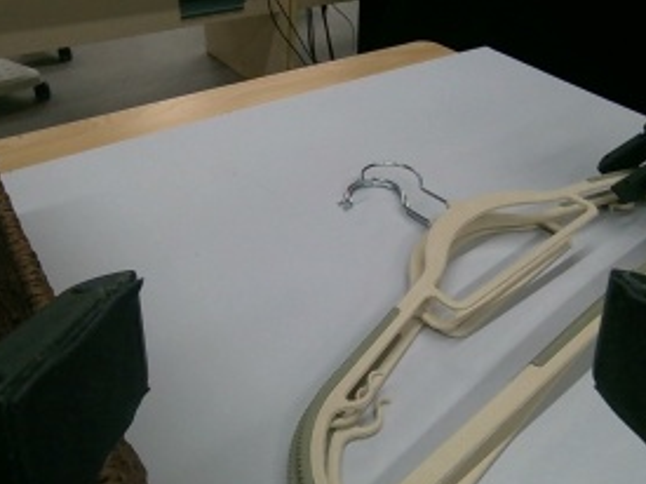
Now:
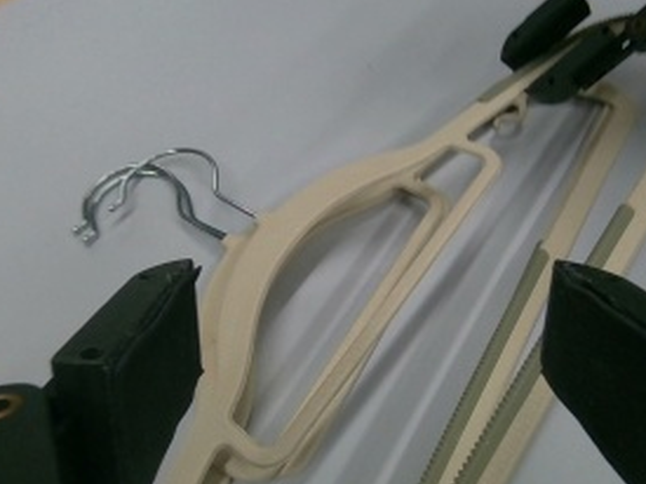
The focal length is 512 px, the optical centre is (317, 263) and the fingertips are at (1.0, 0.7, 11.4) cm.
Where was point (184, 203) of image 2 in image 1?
[402, 198]
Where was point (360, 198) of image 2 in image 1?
[516, 217]
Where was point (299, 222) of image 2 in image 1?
[479, 213]
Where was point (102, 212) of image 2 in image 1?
[355, 197]
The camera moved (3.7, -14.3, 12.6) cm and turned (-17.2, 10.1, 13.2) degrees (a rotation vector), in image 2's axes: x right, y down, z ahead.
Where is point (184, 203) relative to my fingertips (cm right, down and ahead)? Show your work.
Match in image 1: (402, 198)
Lens distortion: small
Without the rotation = (402, 198) rotated by (17.2, -10.1, -13.2) degrees = (277, 24)
Disparity in y = 24 - 203 = -179 px
Pixels from centre = 24 - 263 = -239 px
Depth = (focal length * move down - pixels from centre * move ahead) / disparity = (512 * (-14.3) - (-239) * 12.6) / (-179) = (-7321.6 - (-3011.4)) / (-179) = -4310.2 / (-179) = 24.1 cm
Right of the camera = (x - centre x) * depth / focal length = (184 - 317) * 24.1 / 512 = -6.3 cm
Down from the camera = (y - centre y) * depth / focal length = (203 - 263) * 24.1 / 512 = -2.8 cm
Offset = (right, down, depth) - fingertips = (-6.3, -2.8, 24.1) - (1.0, 0.7, 11.4) = (-7.3, -3.5, 12.7) cm
Between the fingers? no
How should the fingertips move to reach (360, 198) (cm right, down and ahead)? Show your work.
Match in image 1: (516, 217)
Lens distortion: small
Without the rotation = (516, 217) rotated by (17.2, -10.1, -13.2) degrees = (396, 23)
Disparity in y = 23 - 198 = -175 px
Pixels from centre = 23 - 263 = -240 px
Depth = (focal length * move down - pixels from centre * move ahead) / disparity = (512 * (-14.3) - (-240) * 12.6) / (-175) = (-7321.6 - (-3024)) / (-175) = -4297.6 / (-175) = 24.6 cm
Right of the camera = (x - centre x) * depth / focal length = (360 - 317) * 24.6 / 512 = 2.1 cm
Down from the camera = (y - centre y) * depth / focal length = (198 - 263) * 24.6 / 512 = -3.1 cm
Offset = (right, down, depth) - fingertips = (2.1, -3.1, 24.6) - (1.0, 0.7, 11.4) = (1.1, -3.8, 13.2) cm
Between the fingers? no
